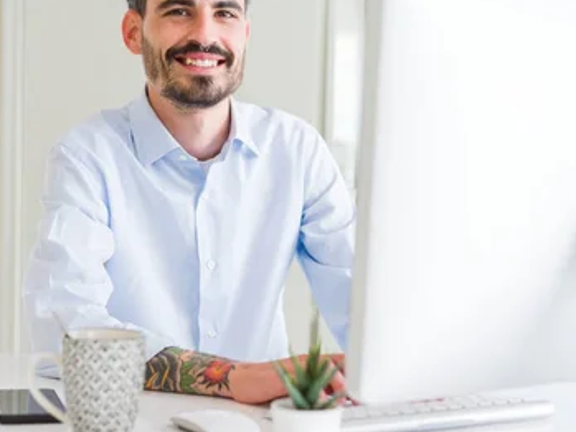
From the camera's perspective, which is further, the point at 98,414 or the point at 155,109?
the point at 155,109

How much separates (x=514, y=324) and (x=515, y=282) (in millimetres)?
42

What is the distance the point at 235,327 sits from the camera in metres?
2.14

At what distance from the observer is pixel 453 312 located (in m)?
1.12

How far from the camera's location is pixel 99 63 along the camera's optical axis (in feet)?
10.0

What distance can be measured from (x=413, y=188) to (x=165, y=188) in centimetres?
106

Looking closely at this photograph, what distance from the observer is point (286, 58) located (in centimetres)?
301

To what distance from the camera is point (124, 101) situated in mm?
3061

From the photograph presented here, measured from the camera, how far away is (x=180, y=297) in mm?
2077

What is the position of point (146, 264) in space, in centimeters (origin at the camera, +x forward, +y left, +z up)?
(204, 23, -8)

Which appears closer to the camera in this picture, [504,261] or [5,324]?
[504,261]

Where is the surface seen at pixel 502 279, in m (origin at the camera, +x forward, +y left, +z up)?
(1.14, -0.19, -0.06)

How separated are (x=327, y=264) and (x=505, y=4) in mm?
1085

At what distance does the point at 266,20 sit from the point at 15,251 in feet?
2.78

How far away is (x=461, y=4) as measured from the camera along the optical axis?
1.08m

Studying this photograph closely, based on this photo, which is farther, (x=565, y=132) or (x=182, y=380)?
(x=182, y=380)

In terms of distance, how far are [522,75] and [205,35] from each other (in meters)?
1.06

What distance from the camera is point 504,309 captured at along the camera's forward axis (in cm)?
115

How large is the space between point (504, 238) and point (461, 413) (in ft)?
1.15

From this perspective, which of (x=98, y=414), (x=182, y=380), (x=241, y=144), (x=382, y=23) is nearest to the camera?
(x=382, y=23)

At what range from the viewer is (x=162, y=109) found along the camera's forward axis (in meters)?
2.14

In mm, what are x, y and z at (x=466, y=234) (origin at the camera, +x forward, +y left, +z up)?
(1113, -156, -17)

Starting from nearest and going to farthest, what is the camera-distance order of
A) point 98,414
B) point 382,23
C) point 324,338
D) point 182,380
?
1. point 382,23
2. point 98,414
3. point 182,380
4. point 324,338
